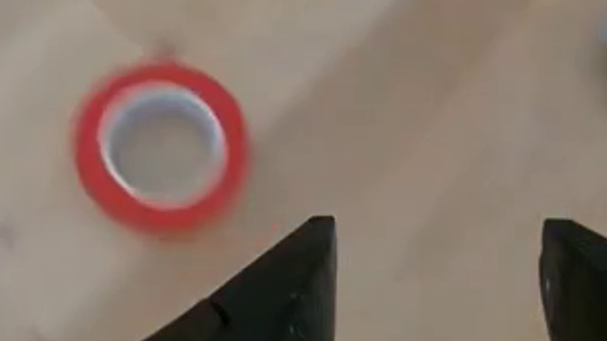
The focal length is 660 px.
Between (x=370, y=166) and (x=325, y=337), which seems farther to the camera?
(x=370, y=166)

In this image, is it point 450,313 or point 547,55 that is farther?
point 547,55

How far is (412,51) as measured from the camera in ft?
0.963

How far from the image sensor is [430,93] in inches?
11.47

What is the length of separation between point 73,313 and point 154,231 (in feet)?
0.143

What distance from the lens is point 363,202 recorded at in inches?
10.86

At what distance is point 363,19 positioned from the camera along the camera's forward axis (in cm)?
29.1

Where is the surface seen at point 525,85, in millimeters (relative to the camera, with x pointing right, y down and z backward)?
(107, -41, -303)

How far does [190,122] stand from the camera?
0.874ft

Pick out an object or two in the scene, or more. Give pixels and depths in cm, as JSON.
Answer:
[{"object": "roll", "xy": [160, 148], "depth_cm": 26.2}]

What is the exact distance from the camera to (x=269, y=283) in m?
0.082

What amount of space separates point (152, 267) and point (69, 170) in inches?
1.87

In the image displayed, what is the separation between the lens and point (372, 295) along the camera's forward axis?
10.63 inches

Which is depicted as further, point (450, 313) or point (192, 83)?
point (450, 313)

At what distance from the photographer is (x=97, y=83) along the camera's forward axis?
26.2 cm

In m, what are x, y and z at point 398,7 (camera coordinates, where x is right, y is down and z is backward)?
(0.044, -0.076, -0.296)

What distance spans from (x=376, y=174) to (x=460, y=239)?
47mm

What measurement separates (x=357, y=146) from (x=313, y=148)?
20 mm
